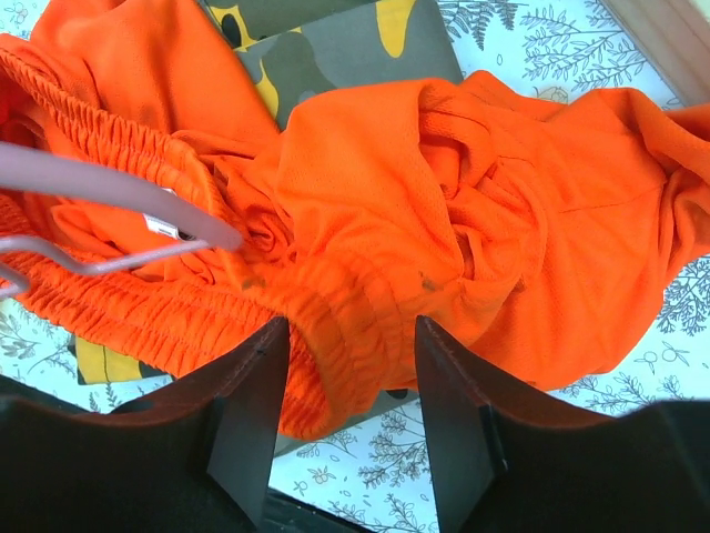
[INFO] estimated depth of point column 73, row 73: 24.8 cm
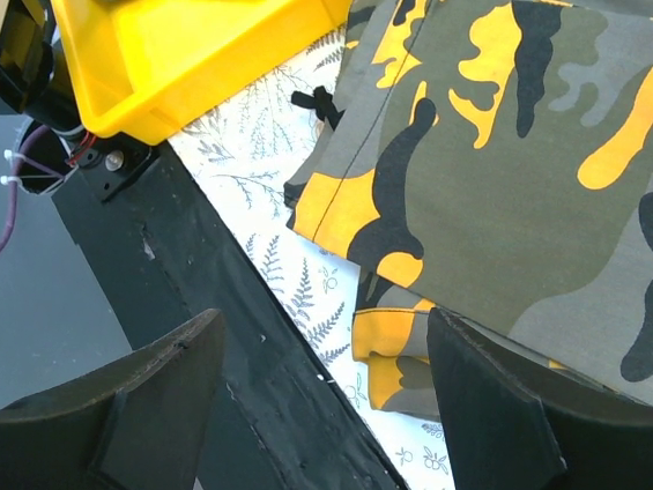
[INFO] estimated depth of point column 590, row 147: 24.0 cm
